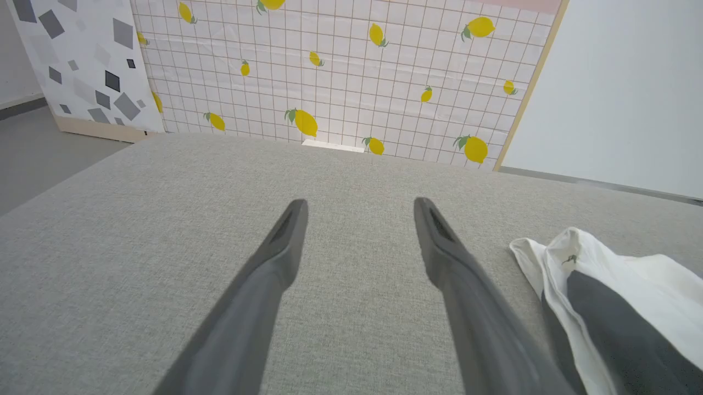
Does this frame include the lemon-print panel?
Yes
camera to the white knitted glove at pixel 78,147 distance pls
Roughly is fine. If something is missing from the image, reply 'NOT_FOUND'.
NOT_FOUND
